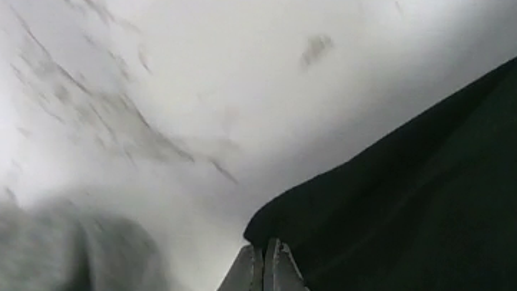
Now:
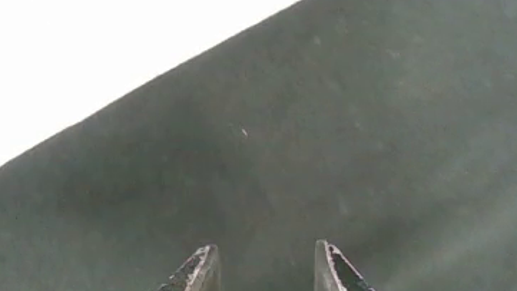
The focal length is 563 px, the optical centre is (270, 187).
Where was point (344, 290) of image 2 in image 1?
on the gripper
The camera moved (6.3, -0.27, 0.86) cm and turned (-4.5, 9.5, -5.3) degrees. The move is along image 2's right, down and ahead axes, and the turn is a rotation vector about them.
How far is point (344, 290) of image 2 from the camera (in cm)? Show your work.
Same point in image 1: it moves with the camera, so can't triangulate
Depth ≈ 10.8 cm
